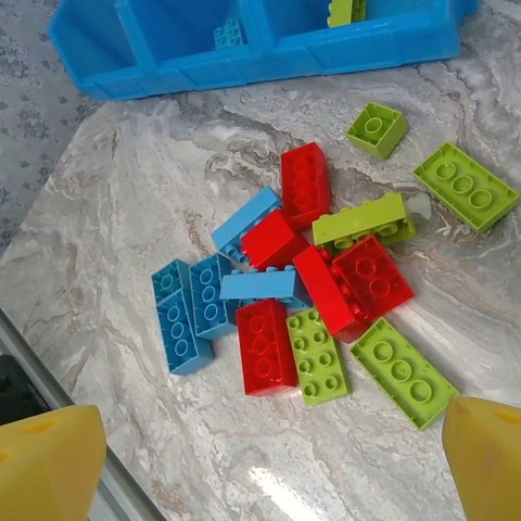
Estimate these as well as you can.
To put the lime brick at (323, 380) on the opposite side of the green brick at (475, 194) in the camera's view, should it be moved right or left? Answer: right
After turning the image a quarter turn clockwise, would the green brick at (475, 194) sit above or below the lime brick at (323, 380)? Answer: below
